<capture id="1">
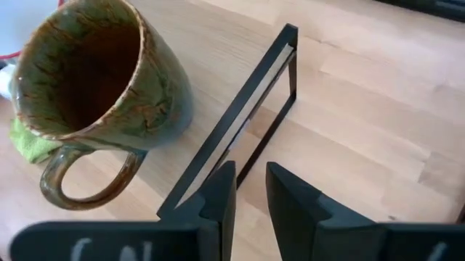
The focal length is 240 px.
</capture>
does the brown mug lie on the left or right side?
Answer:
left
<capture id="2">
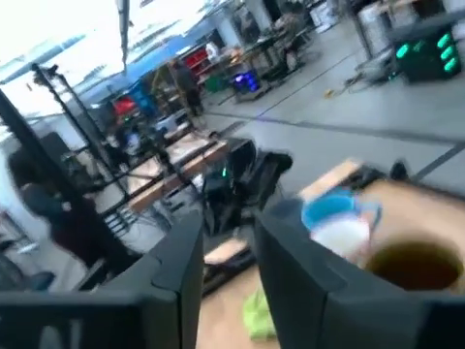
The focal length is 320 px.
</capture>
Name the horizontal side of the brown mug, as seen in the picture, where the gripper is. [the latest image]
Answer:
left
